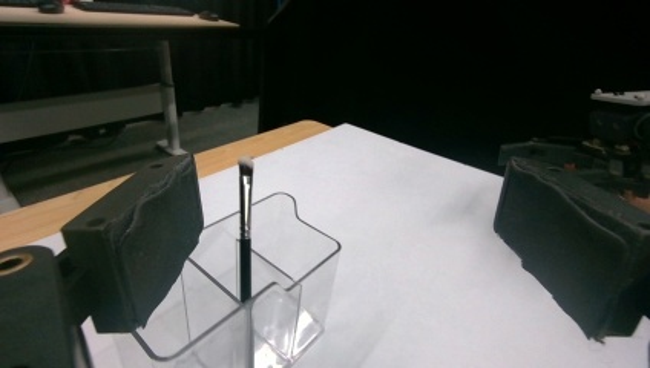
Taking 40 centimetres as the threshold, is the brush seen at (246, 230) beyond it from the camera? No.
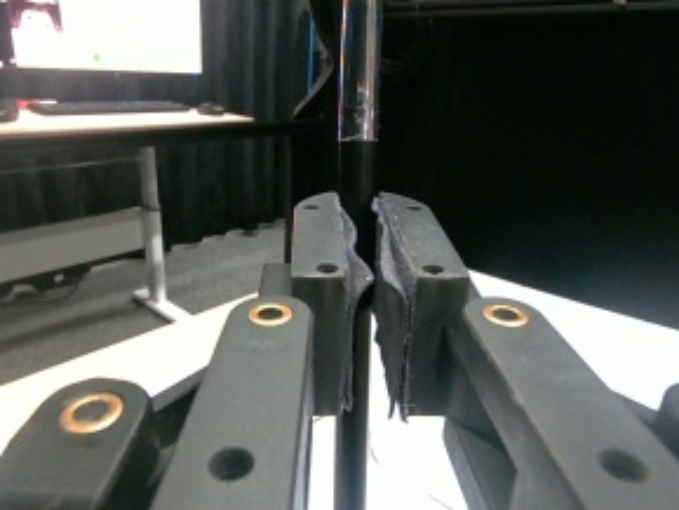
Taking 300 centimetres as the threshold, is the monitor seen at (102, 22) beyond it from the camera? No.
